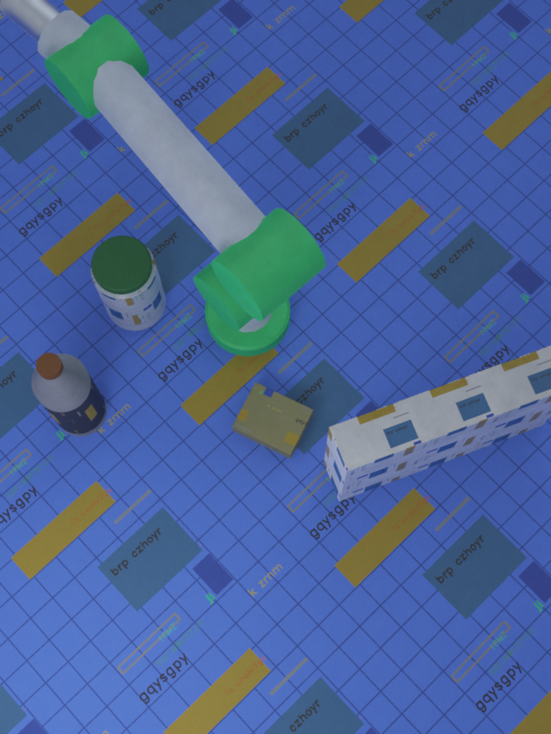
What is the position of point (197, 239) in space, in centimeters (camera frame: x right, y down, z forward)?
(-11.1, -18.3, 157.8)

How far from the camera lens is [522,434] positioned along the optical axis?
1490mm

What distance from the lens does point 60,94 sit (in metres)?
1.649

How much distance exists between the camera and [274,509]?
4.802 feet

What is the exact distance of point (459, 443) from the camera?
4.527ft

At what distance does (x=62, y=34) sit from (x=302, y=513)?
2.239 ft

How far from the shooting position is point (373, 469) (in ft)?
4.349

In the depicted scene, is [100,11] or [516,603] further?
[100,11]

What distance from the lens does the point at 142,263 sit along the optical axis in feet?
4.607

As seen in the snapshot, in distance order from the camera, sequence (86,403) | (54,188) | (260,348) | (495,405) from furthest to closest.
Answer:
1. (54,188)
2. (260,348)
3. (86,403)
4. (495,405)

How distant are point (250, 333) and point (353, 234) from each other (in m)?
0.221

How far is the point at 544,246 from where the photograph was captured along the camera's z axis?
1.570 m

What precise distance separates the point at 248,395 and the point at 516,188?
1.637 ft

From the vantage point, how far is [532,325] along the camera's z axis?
153.5cm

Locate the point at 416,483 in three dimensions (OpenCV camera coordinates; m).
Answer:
(0.188, 0.156, 1.472)

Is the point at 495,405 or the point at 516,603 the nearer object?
the point at 495,405

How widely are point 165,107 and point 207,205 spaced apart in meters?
0.154
